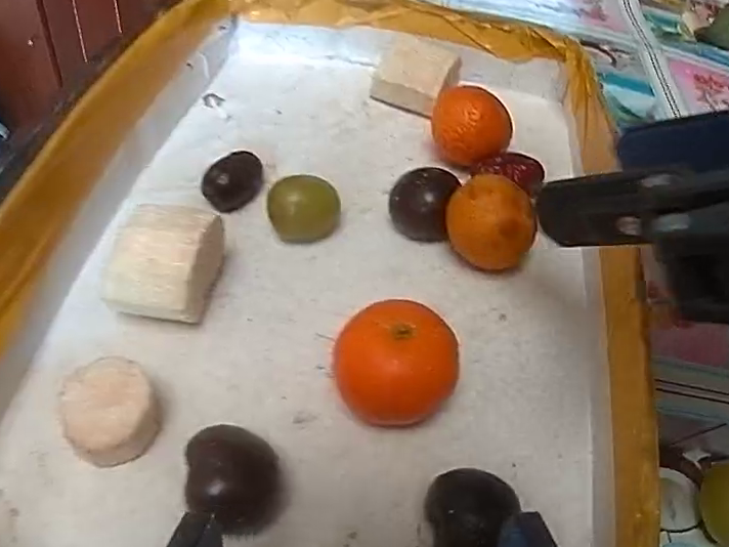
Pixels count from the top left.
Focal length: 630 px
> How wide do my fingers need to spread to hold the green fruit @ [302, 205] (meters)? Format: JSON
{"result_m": 0.026}
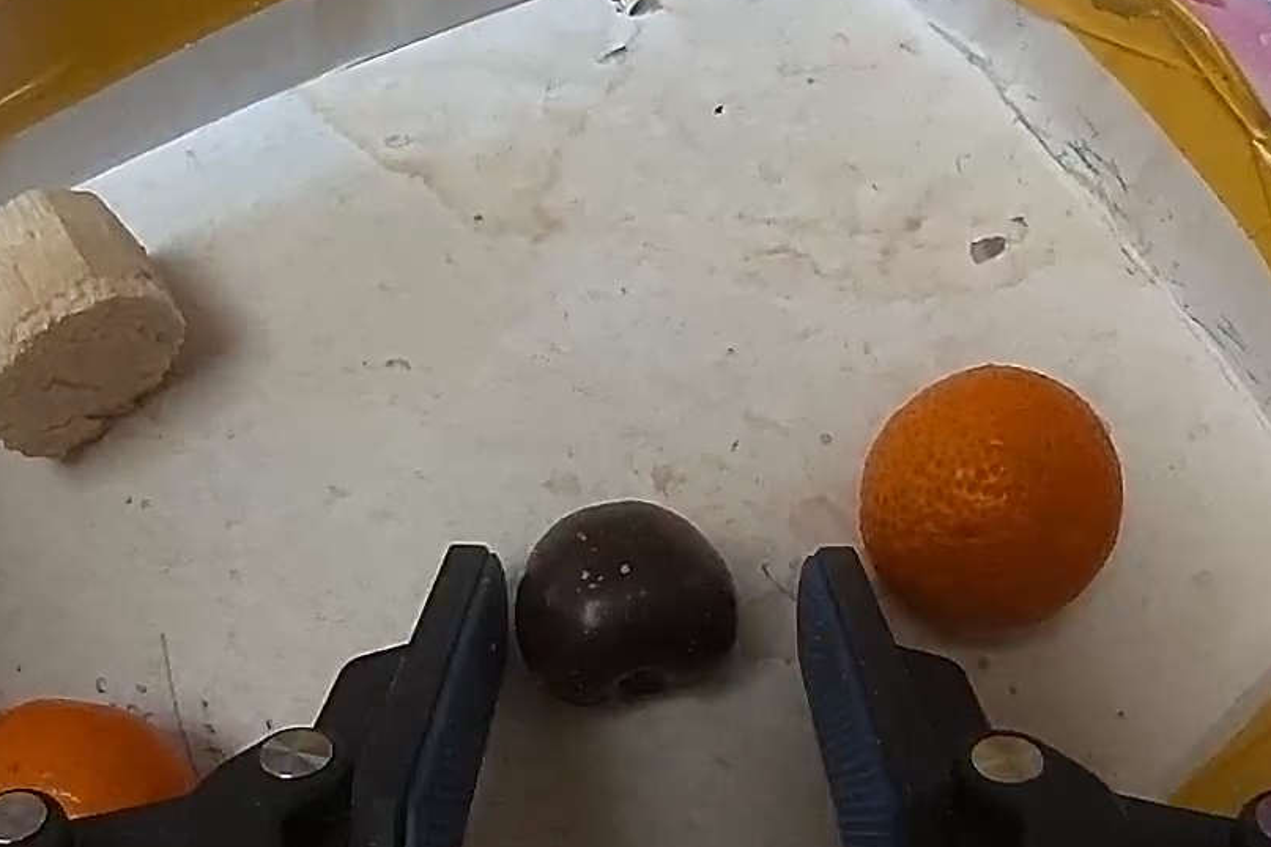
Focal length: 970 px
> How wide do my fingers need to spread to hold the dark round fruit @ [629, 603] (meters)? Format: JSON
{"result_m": 0.027}
